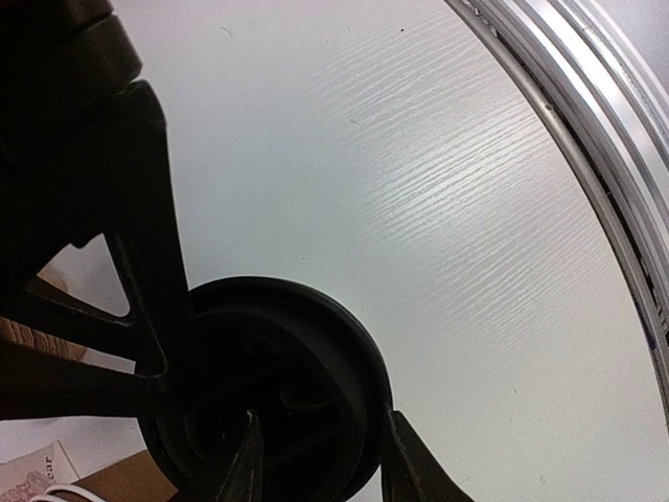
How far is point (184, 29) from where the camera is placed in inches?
8.95

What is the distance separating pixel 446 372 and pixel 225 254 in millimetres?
147

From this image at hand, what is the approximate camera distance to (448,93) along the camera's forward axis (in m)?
0.200

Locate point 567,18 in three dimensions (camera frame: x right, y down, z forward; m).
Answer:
(0.178, -0.167, 0.182)

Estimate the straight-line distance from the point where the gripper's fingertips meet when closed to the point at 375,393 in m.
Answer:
0.018

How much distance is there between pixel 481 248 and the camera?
0.625ft

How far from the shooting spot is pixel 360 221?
200mm

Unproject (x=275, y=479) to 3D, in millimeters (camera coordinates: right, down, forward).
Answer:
(-15, 72, 93)

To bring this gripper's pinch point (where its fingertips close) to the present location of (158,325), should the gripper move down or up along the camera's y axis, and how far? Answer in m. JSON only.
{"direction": "up", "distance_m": 0.038}

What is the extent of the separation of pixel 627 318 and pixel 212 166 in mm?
292

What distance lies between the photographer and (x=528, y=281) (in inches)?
7.29

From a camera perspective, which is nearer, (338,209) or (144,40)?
(338,209)

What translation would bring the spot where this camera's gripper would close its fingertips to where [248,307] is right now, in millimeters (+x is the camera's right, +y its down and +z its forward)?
(-21, -35, 6)

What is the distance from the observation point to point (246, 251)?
0.677ft

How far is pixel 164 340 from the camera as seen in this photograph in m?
0.063

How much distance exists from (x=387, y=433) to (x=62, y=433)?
294 mm

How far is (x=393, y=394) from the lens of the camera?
0.622ft

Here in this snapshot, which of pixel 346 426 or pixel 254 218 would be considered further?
pixel 254 218

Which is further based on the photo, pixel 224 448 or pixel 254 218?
pixel 254 218

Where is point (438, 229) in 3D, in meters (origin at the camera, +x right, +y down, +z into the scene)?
(0.064, -0.009, 0.194)

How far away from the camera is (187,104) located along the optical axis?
0.722ft

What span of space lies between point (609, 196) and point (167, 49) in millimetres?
336

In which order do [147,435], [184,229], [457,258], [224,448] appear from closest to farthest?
[224,448] → [147,435] → [457,258] → [184,229]

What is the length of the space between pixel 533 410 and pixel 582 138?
0.179 metres

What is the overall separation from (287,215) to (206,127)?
0.274ft

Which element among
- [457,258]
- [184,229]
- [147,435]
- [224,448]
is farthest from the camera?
[184,229]

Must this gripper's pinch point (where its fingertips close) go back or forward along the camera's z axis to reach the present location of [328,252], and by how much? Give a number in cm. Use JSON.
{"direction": "forward", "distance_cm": 10.8}
